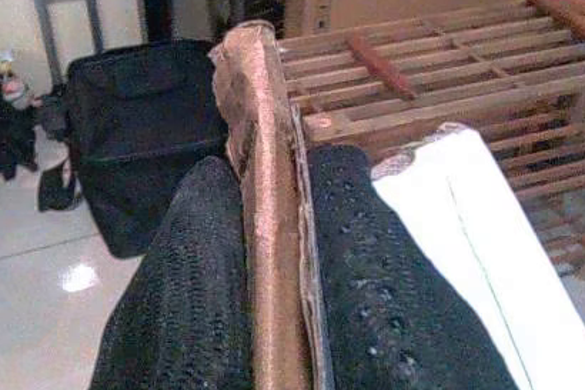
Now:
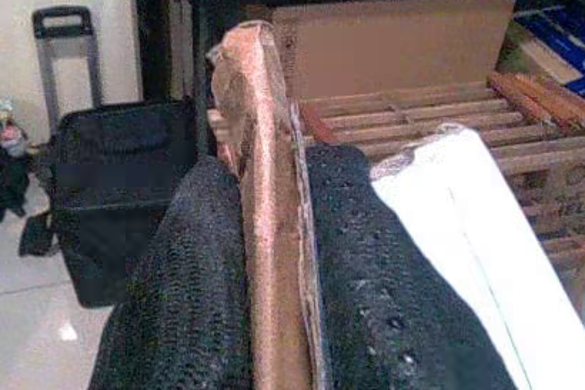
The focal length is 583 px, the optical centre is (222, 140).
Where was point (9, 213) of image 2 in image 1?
[20, 169]
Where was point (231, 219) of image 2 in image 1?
on the gripper
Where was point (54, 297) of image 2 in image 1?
[85, 251]
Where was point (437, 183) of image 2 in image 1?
moved
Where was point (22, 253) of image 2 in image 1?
[42, 209]
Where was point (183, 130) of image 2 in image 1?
[201, 74]
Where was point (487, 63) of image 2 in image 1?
out of view
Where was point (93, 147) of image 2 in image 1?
[108, 94]
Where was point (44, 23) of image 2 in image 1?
out of view
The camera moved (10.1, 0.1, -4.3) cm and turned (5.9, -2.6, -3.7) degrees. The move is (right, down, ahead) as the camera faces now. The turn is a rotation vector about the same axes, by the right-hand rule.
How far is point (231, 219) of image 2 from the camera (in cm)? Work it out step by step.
Match in image 1: it moves with the camera, so can't triangulate
Depth ≈ 7.1 cm
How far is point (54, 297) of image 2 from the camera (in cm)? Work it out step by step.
Match in image 1: (85, 251)
Lens distortion: small
Corrected for the turn = (85, 251) rotated by (-5.9, 2.6, 3.7) degrees = (101, 305)
Disparity in x = 101 - 54 = 47 px
Pixels from centre = 101 - 222 = -121 px
Depth = (focal length * move right - pixels from centre * move ahead) / disparity = (583 * 10.1 - (-121) * (-4.3)) / 47 = (5888.3 - 520.3) / 47 = 5368 / 47 = 114.2 cm
